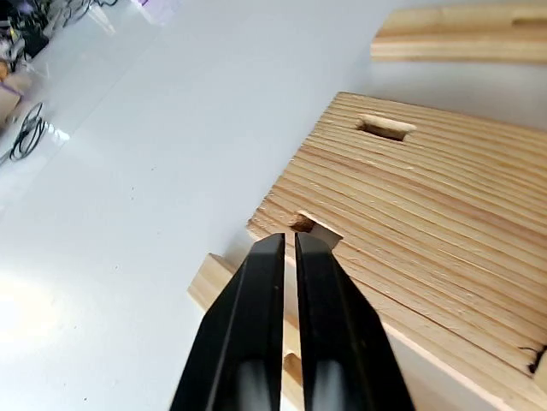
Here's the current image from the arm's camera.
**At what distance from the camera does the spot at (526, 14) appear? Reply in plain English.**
Depth: 6.4 inches.

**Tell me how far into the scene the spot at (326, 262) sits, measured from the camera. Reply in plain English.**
About 2.9 inches.

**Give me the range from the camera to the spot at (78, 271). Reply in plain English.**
Its depth is about 11.5 inches.

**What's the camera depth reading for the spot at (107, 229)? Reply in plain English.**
About 11.8 inches.

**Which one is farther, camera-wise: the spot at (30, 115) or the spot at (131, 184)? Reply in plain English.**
The more distant is the spot at (30, 115).

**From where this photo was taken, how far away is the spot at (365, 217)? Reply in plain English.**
About 6.0 inches from the camera.

